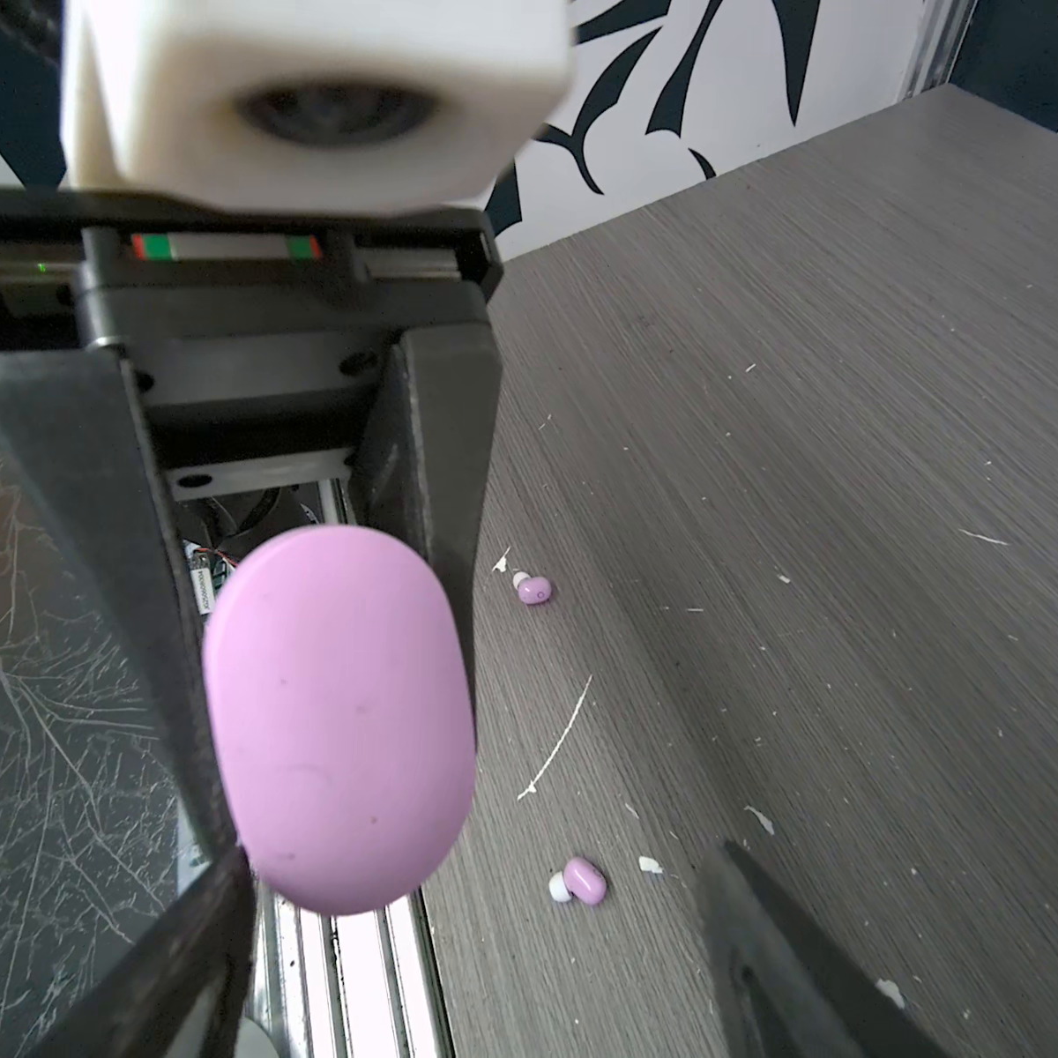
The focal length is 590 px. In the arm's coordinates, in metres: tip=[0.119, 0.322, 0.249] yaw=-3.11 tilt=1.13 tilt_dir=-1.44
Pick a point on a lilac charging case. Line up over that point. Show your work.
Lilac charging case: at (336, 677)
Going straight down, the gripper lands at: (587, 966)
Offset right in the picture ≈ -0.015 m
Offset up in the picture ≈ 0.020 m
Picture right, in the arm's axes = (cos(yaw), sin(yaw)) = (cos(-3.11), sin(-3.11)) = (-1.000, -0.032)
Picture up, in the arm's axes = (-sin(yaw), cos(yaw)) = (0.032, -1.000)
Move = offset right * picture right + offset up * picture up = -0.015 * (-1.000, -0.032) + 0.020 * (0.032, -1.000) = (0.016, -0.020) m
New position = tip + move = (0.119, 0.322) + (0.016, -0.020) = (0.135, 0.302) m
Distance to move = sqrt(0.016^2 + (-0.020)^2) = 0.026 m
Lined up already (within 0.02 m)? 0.026 >= 0.02, so no
